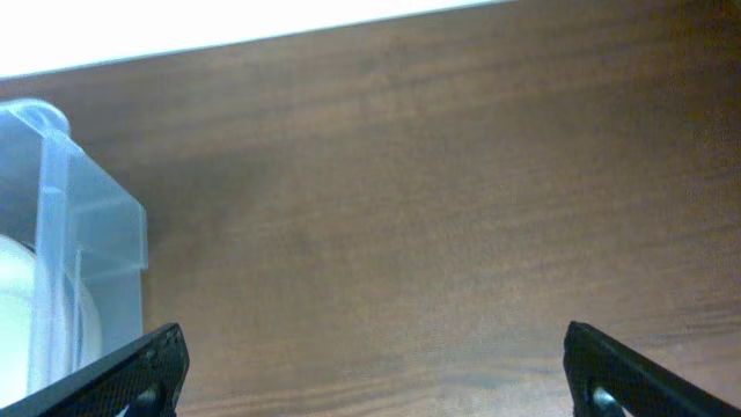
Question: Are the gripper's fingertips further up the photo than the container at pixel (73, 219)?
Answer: no

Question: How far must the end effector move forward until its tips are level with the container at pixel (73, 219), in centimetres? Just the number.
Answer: 15.3

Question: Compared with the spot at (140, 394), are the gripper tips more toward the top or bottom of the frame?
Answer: top

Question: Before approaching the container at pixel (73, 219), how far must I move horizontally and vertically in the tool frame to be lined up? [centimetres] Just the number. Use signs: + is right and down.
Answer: (-20.0, 4.1)

